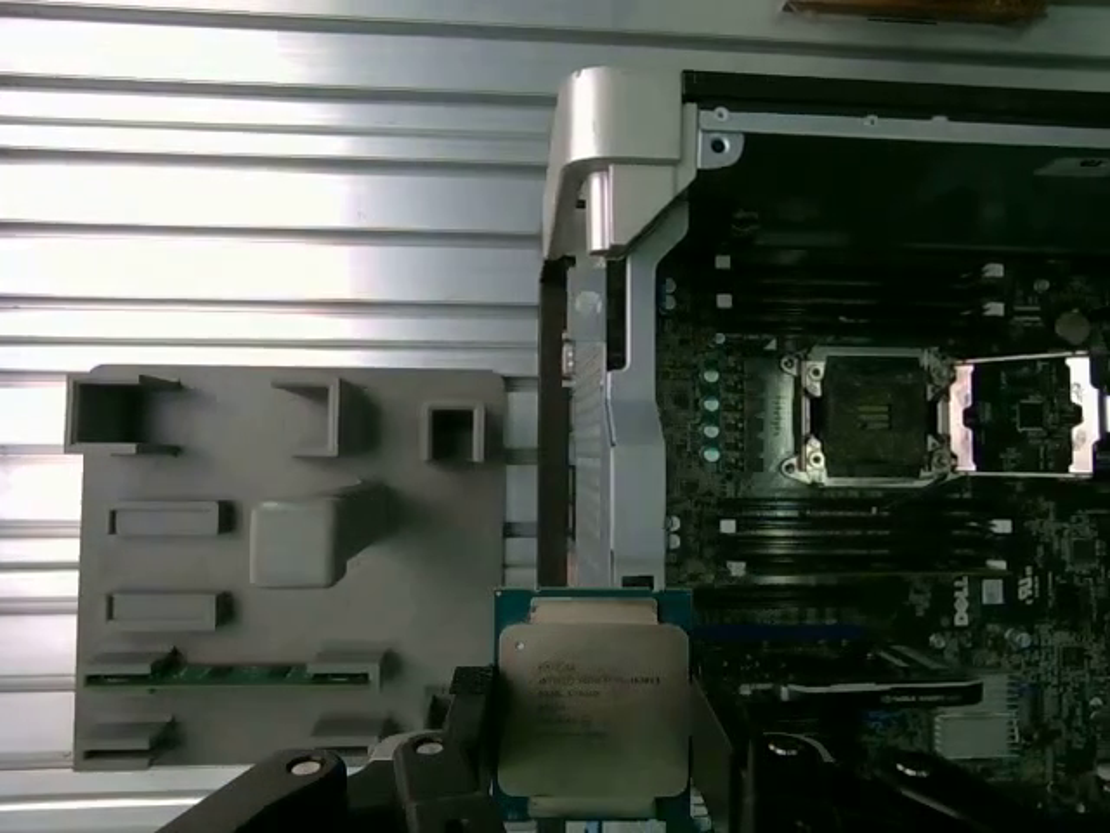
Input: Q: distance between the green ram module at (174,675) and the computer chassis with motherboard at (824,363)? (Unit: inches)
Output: 14.6 in.
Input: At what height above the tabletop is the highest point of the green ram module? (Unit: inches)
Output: 0.9 in.
